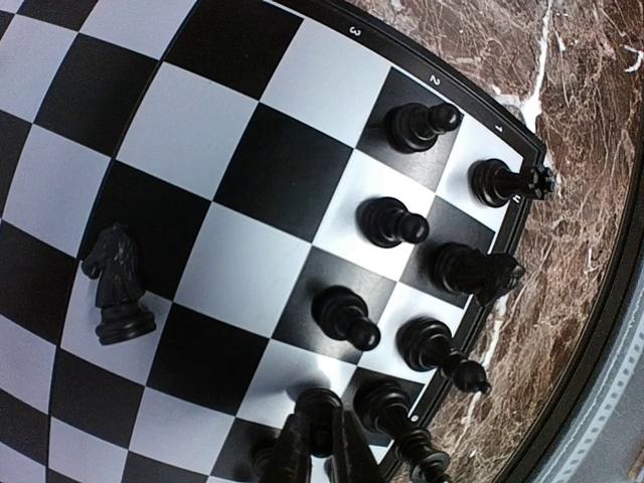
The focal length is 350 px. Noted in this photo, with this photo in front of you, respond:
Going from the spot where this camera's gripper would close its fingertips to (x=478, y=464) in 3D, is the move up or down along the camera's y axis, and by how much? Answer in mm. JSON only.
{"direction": "down", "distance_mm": 79}

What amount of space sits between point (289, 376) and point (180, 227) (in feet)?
0.189

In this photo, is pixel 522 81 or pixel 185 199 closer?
pixel 185 199

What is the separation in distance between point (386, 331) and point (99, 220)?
97 mm

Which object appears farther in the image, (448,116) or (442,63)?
(442,63)

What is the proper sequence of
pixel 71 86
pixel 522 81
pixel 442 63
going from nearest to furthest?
1. pixel 71 86
2. pixel 442 63
3. pixel 522 81

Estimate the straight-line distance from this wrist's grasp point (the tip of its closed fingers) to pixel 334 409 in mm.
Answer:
7

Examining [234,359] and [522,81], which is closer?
[234,359]

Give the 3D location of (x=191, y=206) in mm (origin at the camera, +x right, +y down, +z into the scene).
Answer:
(-34, -10, 93)

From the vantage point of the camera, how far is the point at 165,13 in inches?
3.23

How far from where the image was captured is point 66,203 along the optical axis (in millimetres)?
84

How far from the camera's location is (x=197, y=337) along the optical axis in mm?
98

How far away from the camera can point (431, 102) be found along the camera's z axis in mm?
104

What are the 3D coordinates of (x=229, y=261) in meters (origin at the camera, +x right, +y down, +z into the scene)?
(-0.024, 0.005, 0.097)

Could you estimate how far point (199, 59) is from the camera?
87mm

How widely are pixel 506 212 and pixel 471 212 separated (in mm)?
18

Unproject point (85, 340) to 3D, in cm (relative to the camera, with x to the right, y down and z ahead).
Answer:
(-7.2, 3.1, 9.0)

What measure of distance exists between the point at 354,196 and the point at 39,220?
98 millimetres

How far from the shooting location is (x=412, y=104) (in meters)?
0.098

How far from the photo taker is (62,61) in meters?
0.076

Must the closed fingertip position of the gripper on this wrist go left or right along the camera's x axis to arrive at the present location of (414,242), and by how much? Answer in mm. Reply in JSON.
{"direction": "right", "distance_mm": 23}

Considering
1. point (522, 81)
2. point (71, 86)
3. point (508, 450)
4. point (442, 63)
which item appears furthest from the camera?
point (508, 450)

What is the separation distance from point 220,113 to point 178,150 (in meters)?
0.016

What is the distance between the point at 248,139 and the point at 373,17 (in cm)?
6.0

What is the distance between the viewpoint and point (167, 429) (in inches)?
3.91

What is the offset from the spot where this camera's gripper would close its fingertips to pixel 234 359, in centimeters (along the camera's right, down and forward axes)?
(-2.7, -1.8, 0.9)

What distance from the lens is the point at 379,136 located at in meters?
0.102
